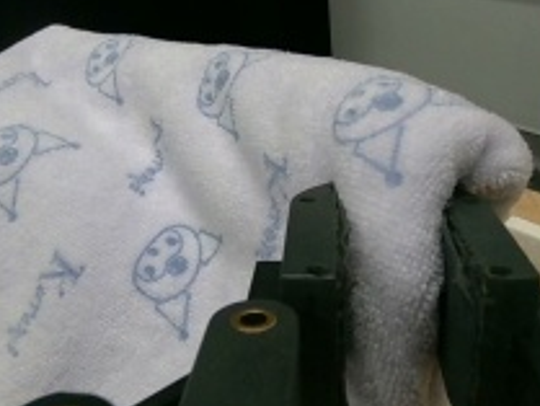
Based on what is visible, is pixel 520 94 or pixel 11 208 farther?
pixel 520 94

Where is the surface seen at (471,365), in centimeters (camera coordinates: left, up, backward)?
(-2.8, -2.3, -7.6)

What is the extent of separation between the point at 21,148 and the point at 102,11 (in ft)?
2.911

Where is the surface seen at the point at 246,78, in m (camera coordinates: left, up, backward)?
(0.005, 0.031, -0.140)

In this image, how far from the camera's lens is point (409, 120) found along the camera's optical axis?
9.4cm

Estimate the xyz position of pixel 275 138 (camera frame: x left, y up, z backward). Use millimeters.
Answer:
(-1, 14, -122)

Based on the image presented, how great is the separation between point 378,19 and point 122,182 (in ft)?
4.723

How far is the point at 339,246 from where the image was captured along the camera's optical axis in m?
0.086

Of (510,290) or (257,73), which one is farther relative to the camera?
(257,73)

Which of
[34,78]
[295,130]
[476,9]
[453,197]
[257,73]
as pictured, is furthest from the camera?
[476,9]

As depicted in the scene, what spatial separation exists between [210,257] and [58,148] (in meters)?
0.062

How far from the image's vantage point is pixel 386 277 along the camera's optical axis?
89mm

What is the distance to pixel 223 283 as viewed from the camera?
0.126m

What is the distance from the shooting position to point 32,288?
0.140 meters

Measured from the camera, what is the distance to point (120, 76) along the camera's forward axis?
17.2 centimetres

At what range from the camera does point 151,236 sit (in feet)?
0.463

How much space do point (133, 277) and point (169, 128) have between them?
0.040 meters

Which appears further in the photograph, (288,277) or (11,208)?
(11,208)

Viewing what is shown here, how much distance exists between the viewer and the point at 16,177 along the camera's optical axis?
0.516ft

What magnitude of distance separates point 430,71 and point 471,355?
149.8 cm

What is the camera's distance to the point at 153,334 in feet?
0.418

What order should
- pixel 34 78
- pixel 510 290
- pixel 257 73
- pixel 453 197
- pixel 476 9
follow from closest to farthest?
1. pixel 510 290
2. pixel 453 197
3. pixel 257 73
4. pixel 34 78
5. pixel 476 9

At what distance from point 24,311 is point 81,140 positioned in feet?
0.166
